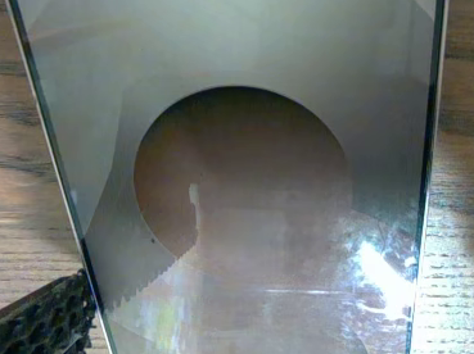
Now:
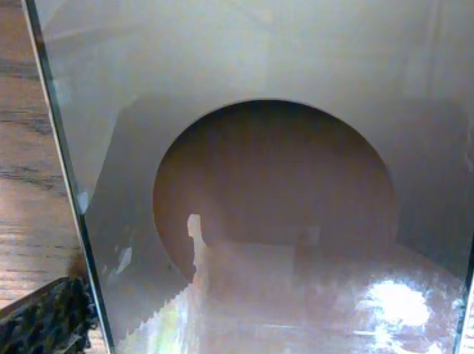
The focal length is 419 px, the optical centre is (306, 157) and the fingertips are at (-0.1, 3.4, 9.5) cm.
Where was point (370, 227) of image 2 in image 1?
[328, 196]
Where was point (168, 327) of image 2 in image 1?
[159, 297]
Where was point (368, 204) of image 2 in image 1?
[327, 177]
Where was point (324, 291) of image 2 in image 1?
[292, 255]
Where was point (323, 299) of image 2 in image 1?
[292, 263]
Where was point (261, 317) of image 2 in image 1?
[239, 284]
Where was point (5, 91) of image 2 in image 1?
out of view
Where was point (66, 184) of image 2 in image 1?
[56, 171]
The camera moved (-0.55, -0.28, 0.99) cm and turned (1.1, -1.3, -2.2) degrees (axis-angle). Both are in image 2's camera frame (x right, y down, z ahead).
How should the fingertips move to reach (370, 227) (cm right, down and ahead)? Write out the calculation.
In image 1: (328, 196)
Lens distortion: small
Corrected for the turn = (328, 196) rotated by (-1.1, 1.3, 2.2) degrees = (336, 205)
Shift in x = 336 - 370 = -34 px
Pixels from centre = 336 - 306 = 30 px
Depth = (focal length * move right - pixels from centre * move ahead) / shift = (419 * (-0.55) - 30 * 0.99) / (-34) = (-230.45 - 29.7) / (-34) = -260.15 / (-34) = 7.7 cm
Right of the camera = (x - centre x) * depth / focal length = (370 - 306) * 7.7 / 419 = 1.2 cm
Down from the camera = (y - centre y) * depth / focal length = (227 - 157) * 7.7 / 419 = 1.3 cm
Offset = (right, down, depth) - fingertips = (1.2, 1.3, 7.7) - (-0.1, 3.4, 9.5) = (1.3, -2.1, -1.8) cm
Between the fingers? no
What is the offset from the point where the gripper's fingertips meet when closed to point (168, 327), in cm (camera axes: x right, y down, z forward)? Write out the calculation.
In image 1: (159, 297)
Lens distortion: small
Corrected for the turn = (159, 297) rotated by (-1.1, 1.3, 2.2) degrees = (163, 299)
Shift in y = 299 - 327 = -28 px
Pixels from centre = 299 - 157 = 142 px
Depth = (focal length * move down - pixels from centre * move ahead) / shift = (419 * (-0.28) - 142 * 0.99) / (-28) = (-117.32 - 140.58) / (-28) = -257.9 / (-28) = 9.2 cm
Right of the camera = (x - centre x) * depth / focal length = (168 - 306) * 9.2 / 419 = -3.0 cm
Down from the camera = (y - centre y) * depth / focal length = (327 - 157) * 9.2 / 419 = 3.7 cm
Offset = (right, down, depth) - fingertips = (-3.0, 3.7, 9.2) - (-0.1, 3.4, 9.5) = (-2.9, 0.3, -0.3) cm
Between the fingers? maybe
